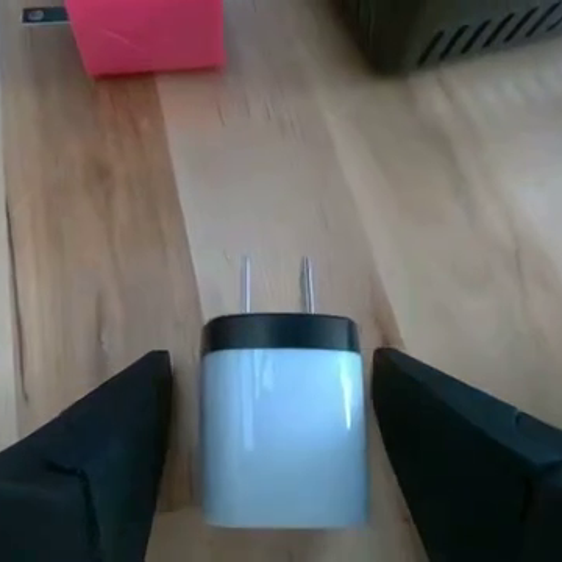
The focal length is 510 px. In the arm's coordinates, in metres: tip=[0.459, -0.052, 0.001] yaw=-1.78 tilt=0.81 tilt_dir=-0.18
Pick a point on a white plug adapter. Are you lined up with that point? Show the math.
White plug adapter: pixel (284, 430)
Spot straight below the gripper: (281, 368)
Error right in the picture ≈ -0.002 m
Error up in the picture ≈ -0.017 m
Picture right, in the arm's axes = (cos(yaw), sin(yaw)) = (cos(-1.78), sin(-1.78)) = (-0.208, -0.978)
Picture up, in the arm's axes = (-sin(yaw), cos(yaw)) = (0.978, -0.208)
Move = error right · picture right + error up · picture up = -0.002 · (-0.208, -0.978) + (-0.017) · (0.978, -0.208) = (-0.016, 0.005) m
Goal = tip + move = (0.459, -0.052) + (-0.016, 0.005) = (0.443, -0.047) m
Distance to move = √((-0.016)² + 0.005²) = 0.017 m
Lined up (within 0.02 m)? 0.017 < 0.02, so yes
